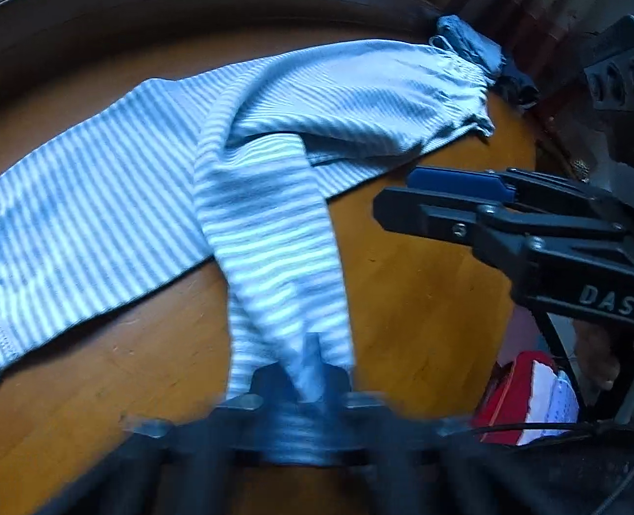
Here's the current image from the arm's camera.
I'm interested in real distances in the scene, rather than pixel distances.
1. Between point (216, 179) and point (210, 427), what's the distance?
approx. 4.5 inches
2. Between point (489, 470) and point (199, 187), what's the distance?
approx. 6.4 inches
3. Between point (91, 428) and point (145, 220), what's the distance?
approx. 4.3 inches
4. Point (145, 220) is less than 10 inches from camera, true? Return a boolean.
true
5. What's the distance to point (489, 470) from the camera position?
approx. 2.1 inches
